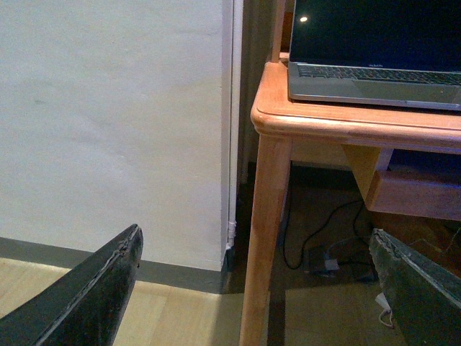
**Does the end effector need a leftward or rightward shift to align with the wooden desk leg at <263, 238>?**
For the wooden desk leg at <263, 238>, it's right.

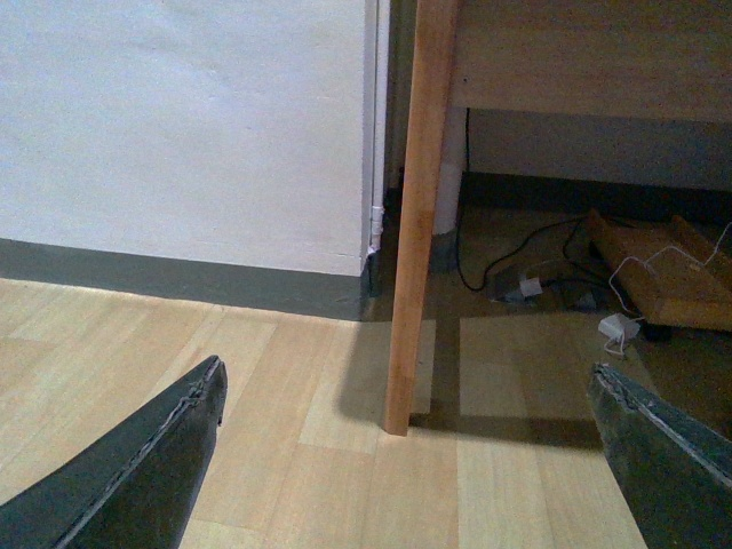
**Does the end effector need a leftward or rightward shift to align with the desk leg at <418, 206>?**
For the desk leg at <418, 206>, it's right.

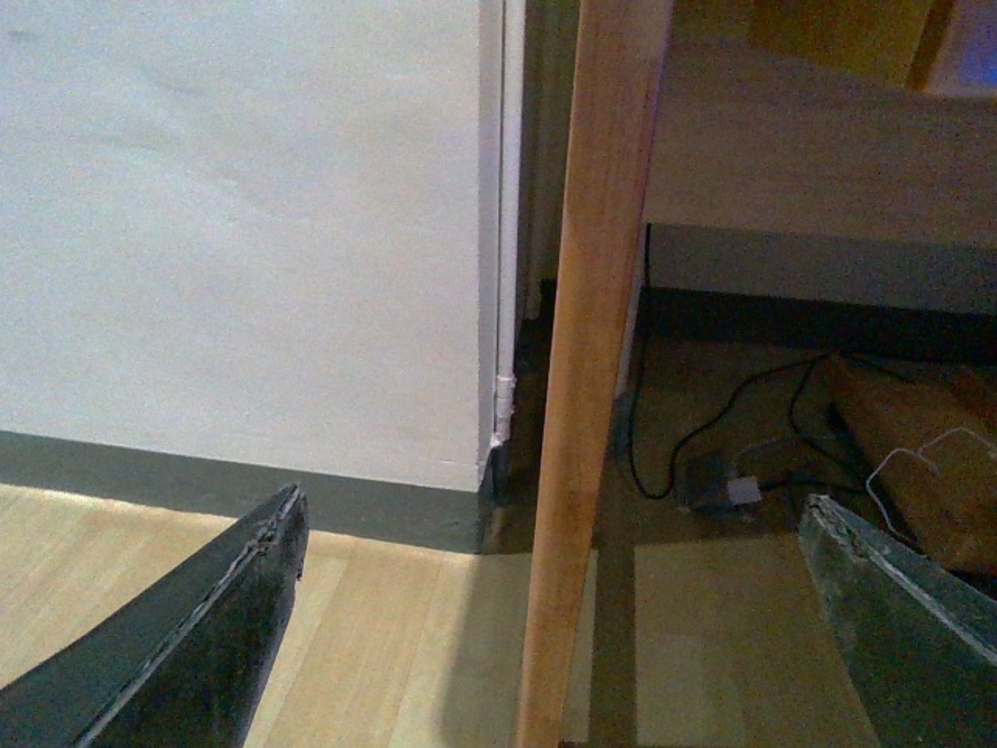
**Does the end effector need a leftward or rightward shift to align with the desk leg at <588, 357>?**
For the desk leg at <588, 357>, it's right.

